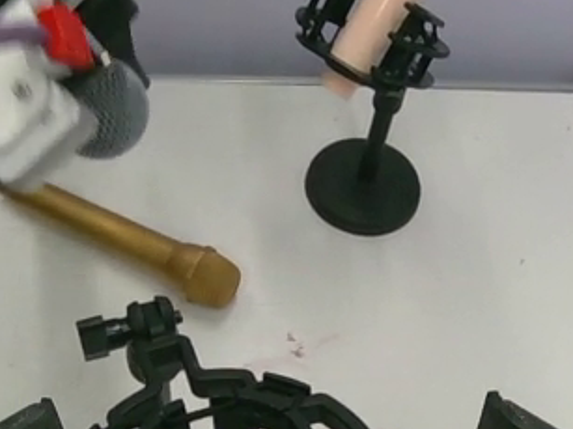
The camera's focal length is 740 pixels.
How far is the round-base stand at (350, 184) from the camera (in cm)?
69.5
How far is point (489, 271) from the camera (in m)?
0.676
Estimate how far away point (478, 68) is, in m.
0.839
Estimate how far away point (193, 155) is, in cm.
70.4
